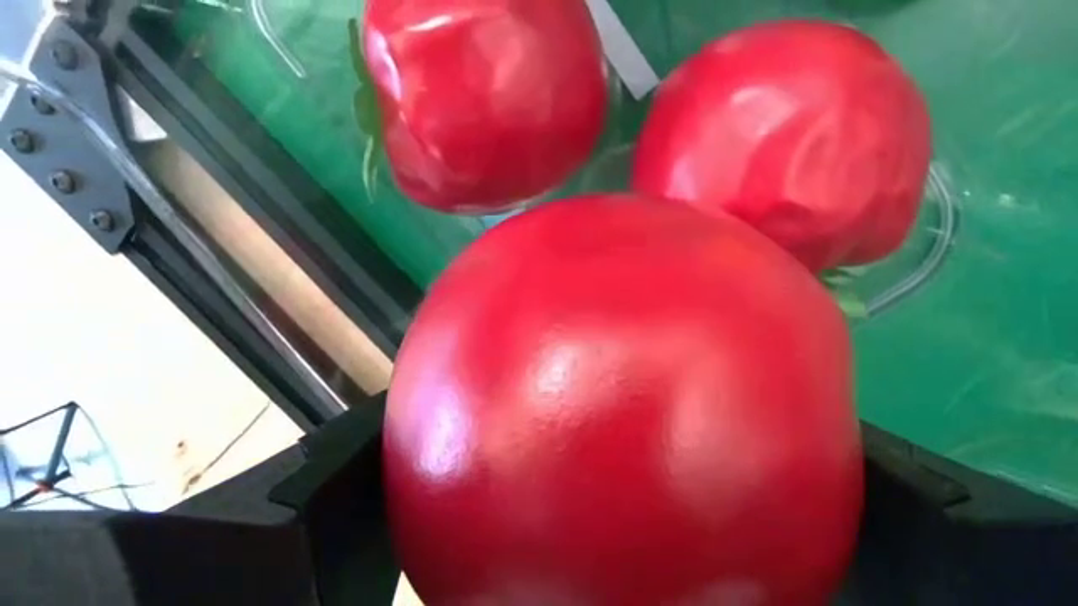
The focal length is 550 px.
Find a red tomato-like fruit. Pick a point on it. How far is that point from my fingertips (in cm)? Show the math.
Where the fingertips would meet: pixel (593, 403), depth ~ 11.0 cm
Red tomato-like fruit: pixel (624, 443), depth ~ 5.8 cm
Forward = object depth - fingertip depth = 5.8 - 11.0 = -5.2 cm
Right of the fingertips ~ -0.1 cm
Down from the fingertips ~ -0.5 cm
Straight-line distance = sqrt(forward**2 + right**2 + down**2) = sqrt((-5.2)**2 + (-0.1)**2 + (-0.5)**2) = 5.2 cm
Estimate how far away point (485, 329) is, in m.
0.06
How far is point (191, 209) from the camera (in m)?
0.21
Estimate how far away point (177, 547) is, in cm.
4.0
